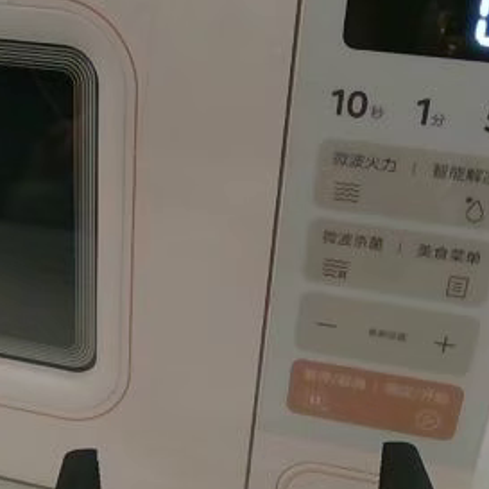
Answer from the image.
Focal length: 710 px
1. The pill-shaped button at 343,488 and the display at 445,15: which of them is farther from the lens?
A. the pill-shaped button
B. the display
A
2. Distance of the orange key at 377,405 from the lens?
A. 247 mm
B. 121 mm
A
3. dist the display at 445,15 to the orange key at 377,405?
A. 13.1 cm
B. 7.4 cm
A
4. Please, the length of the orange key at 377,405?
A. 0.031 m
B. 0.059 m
B
